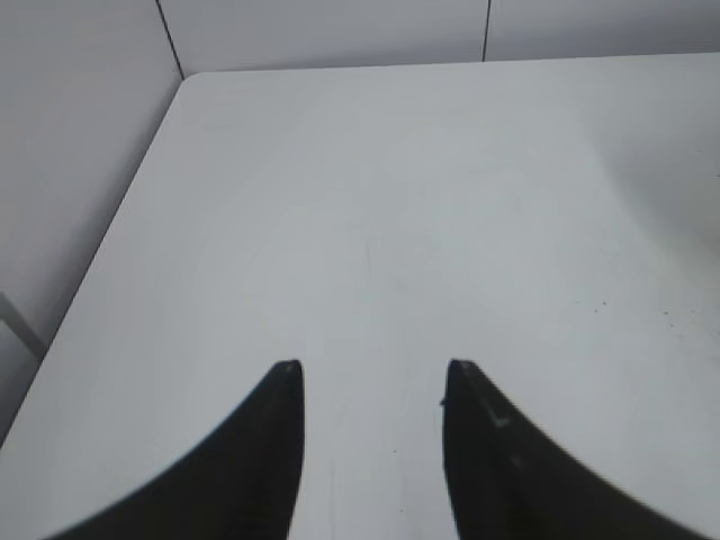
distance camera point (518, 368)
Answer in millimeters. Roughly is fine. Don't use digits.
Three hundred ninety-six millimetres

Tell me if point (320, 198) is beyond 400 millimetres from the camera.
Yes

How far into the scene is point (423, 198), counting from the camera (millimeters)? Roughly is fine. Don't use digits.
Five hundred twenty millimetres

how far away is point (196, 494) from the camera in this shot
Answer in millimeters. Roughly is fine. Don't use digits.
Seventy-one millimetres

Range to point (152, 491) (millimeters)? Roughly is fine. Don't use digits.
Seventy-one millimetres

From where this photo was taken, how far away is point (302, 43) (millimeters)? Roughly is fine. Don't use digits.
Six hundred ninety-six millimetres

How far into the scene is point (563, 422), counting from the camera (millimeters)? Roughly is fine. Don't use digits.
Three hundred sixty-eight millimetres

